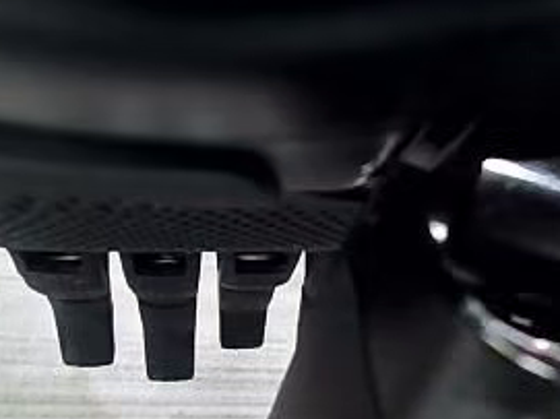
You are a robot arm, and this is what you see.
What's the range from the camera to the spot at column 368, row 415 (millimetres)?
69 millimetres
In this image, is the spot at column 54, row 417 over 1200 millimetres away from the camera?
no
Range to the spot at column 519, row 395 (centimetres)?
6.2 centimetres
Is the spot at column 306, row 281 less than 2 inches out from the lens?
no
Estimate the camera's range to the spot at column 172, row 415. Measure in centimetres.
55.3 centimetres
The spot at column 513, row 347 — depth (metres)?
0.063 metres
